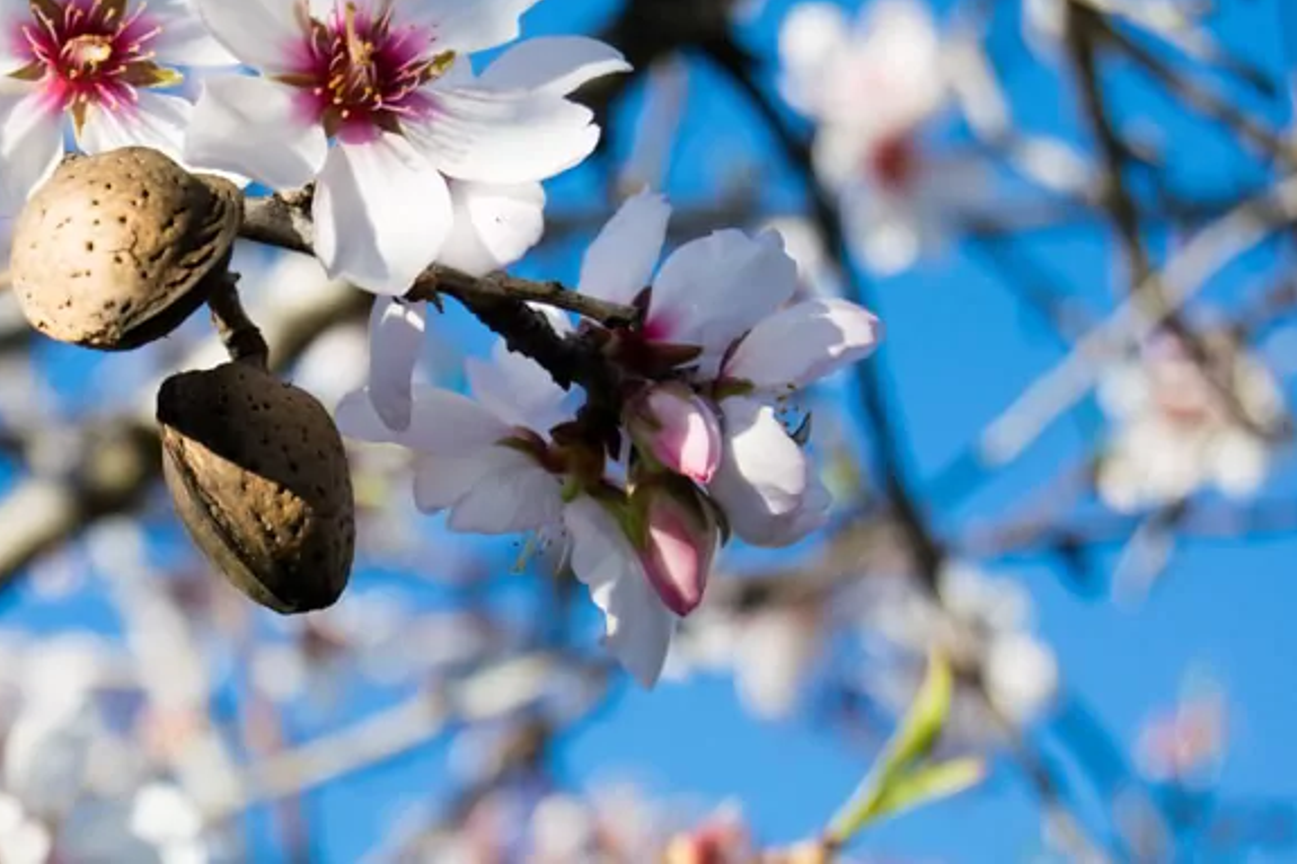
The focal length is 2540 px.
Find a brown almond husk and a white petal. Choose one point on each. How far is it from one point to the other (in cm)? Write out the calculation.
Brown almond husk: at (260, 483), depth ≈ 31.0 cm
White petal: at (501, 134), depth ≈ 33.4 cm
Difference in the image plane ≈ 5.3 cm
Depth difference = 33.4 - 31.0 = 2.4 cm
Straight-line distance = sqrt(difference in the image plane^2 + depth difference^2) = sqrt(5.3^2 + 2.4^2) = 5.8 cm
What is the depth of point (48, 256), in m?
0.301
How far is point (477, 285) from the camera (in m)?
0.320
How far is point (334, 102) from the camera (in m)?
0.335
